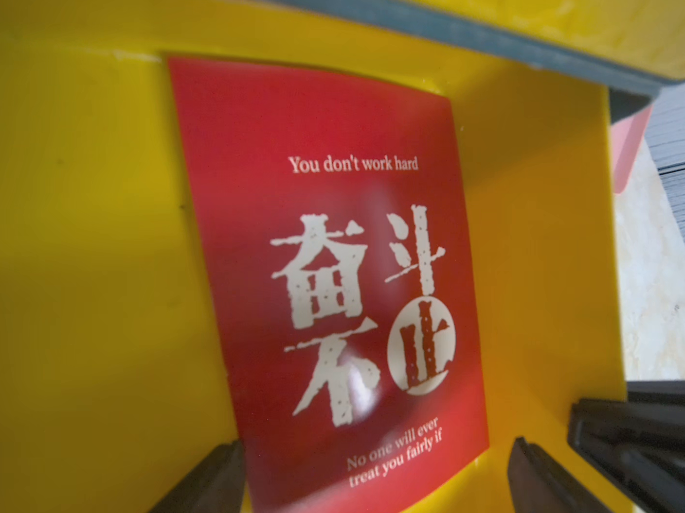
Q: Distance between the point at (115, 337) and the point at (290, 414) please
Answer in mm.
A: about 50 millimeters
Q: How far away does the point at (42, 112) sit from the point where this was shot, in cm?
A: about 8.0 centimeters
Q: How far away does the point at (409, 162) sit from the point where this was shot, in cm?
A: about 11.7 centimeters
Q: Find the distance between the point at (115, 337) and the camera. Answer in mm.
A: about 85 millimeters
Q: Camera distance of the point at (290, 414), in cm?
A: about 9.9 centimeters
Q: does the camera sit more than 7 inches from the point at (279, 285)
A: no
